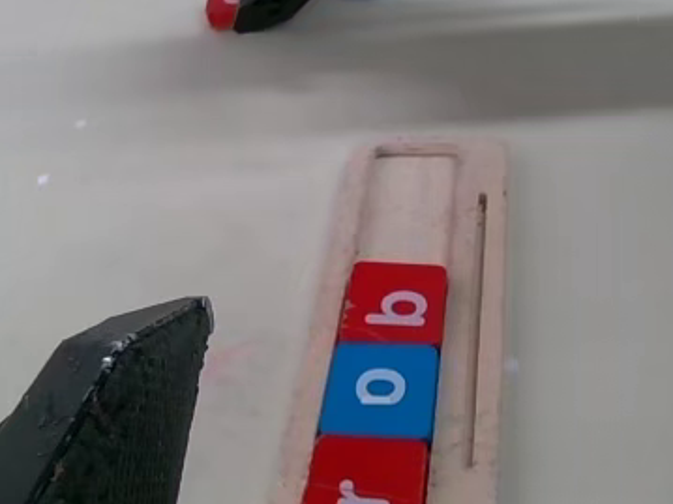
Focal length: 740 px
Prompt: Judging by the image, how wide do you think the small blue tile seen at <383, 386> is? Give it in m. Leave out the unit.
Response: 0.03

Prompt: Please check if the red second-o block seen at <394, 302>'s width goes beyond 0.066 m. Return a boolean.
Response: false

